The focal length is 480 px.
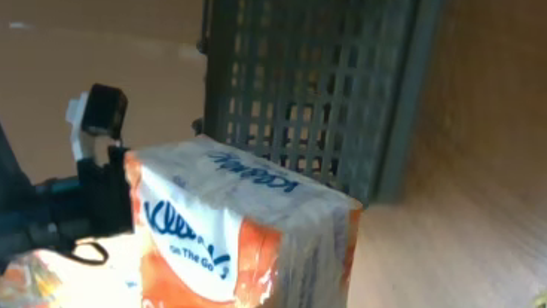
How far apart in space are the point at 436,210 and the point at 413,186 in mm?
72

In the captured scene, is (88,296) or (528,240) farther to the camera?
(88,296)

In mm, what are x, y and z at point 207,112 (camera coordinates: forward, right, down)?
(571, -78, -49)

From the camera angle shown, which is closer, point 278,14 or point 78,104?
point 78,104

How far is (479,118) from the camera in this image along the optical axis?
473mm

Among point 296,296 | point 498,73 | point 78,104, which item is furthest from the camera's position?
point 498,73

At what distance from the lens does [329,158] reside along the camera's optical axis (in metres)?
0.631

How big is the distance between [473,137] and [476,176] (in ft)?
0.132

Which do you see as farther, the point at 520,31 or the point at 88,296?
the point at 88,296

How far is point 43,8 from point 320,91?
2.129 ft

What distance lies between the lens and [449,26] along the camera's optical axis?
0.558m

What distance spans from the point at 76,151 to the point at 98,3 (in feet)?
2.157

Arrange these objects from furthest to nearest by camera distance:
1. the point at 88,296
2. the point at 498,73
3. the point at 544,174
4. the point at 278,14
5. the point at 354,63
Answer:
the point at 88,296 → the point at 354,63 → the point at 278,14 → the point at 498,73 → the point at 544,174

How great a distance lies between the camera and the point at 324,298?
0.342 feet

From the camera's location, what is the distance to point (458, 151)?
511 millimetres

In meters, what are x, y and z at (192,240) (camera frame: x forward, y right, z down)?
(0.106, -0.018, 0.019)

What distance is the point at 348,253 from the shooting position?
0.109 metres

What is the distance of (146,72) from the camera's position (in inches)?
39.42

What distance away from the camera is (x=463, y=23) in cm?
52.6

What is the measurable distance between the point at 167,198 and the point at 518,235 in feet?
1.214

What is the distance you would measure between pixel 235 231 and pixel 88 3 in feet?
3.210

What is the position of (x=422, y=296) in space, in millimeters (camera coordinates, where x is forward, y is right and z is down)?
(561, 175, 167)

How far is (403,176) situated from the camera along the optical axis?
0.656m
